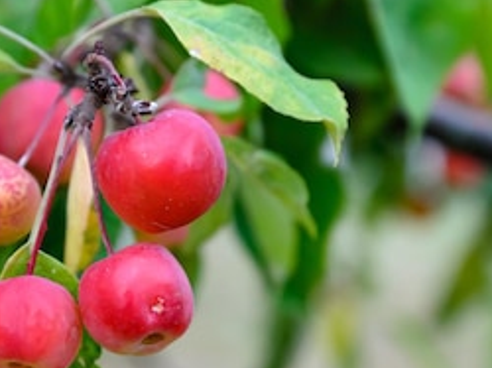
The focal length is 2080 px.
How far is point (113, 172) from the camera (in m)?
0.392
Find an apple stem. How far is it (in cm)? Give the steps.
Location: (50, 193)
Edges: (28, 272), (71, 111)
Apparent size = √((71 − 28)² + (272 − 111)²) = 167 px
Real size ≈ 3.2 cm
Depth = focal length × real size / apparent size = 2080 × 3.2 / 167 = 39.9 cm
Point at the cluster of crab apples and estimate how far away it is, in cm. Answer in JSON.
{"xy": [123, 180], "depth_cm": 38.9}
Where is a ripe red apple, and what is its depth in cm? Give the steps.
Location: (162, 172)
Edges: (103, 195), (221, 146)
Apparent size = √((221 − 103)² + (195 − 146)²) = 128 px
Real size ≈ 2.4 cm
Depth = focal length × real size / apparent size = 2080 × 2.4 / 128 = 39.0 cm
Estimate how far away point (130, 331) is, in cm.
38.5
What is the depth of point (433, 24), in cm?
56.4
